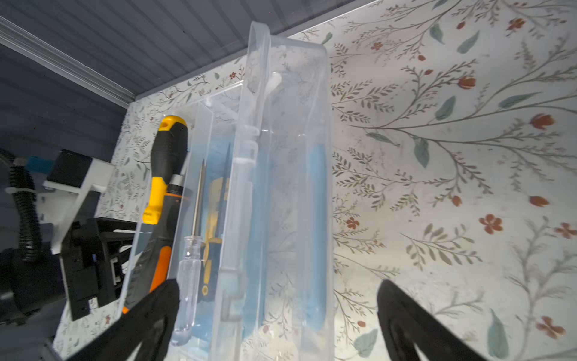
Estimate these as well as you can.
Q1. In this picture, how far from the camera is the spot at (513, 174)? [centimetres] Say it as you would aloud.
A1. Twenty centimetres

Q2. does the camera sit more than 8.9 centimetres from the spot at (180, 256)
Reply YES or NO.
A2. YES

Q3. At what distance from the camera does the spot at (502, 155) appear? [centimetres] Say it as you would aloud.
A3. Twenty centimetres

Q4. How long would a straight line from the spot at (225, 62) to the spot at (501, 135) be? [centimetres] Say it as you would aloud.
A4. Fifty centimetres

